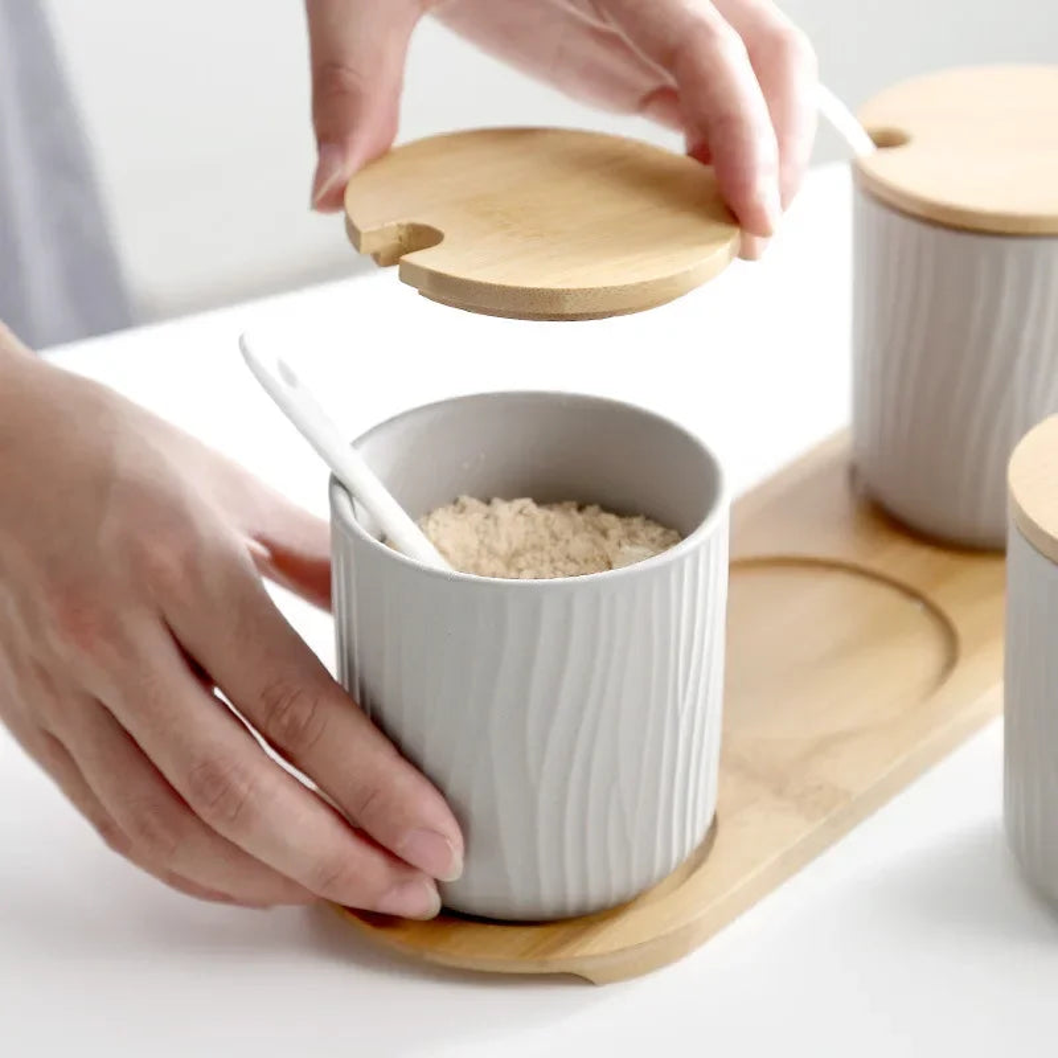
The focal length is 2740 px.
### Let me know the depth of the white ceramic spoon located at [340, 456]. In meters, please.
Its depth is about 0.540 metres.

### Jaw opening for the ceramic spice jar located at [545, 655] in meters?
Something like 0.076 metres.

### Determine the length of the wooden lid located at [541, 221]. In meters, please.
It measures roughly 0.080 metres.

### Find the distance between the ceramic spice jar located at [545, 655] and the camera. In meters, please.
Somewhere near 0.523 metres.

